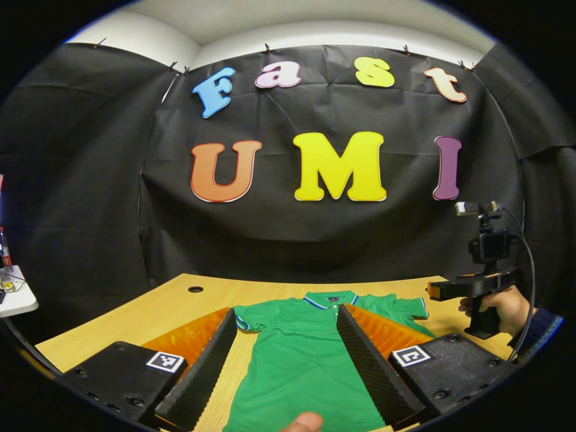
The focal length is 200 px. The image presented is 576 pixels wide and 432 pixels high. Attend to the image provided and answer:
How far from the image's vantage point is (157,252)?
0.786 meters

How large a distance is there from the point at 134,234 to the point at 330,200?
3.070 ft

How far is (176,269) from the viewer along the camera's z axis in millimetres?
795

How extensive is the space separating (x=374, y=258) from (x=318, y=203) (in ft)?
1.172

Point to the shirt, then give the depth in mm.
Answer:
(303,360), 254 mm

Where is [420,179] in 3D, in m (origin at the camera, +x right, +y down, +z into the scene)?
(0.557, -0.174, 0.654)

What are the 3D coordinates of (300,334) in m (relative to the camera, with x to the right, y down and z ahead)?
(0.029, 0.289, 0.339)

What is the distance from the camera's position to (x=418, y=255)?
2.264 ft

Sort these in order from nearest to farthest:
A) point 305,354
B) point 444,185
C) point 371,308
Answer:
point 305,354 < point 371,308 < point 444,185

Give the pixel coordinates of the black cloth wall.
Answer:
[81, 180]

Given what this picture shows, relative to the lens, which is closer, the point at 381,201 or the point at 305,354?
the point at 305,354

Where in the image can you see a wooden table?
(165,309)

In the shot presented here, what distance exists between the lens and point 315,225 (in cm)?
74.2

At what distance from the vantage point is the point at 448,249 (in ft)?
2.031

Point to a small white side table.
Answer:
(15,298)

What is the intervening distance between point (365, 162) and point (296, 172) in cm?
28.9

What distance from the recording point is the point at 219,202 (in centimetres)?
76.0

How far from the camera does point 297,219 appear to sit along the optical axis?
748 millimetres

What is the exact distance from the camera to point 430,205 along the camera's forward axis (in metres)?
0.659

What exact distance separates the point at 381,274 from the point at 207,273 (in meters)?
0.781

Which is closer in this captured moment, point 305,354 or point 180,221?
point 305,354
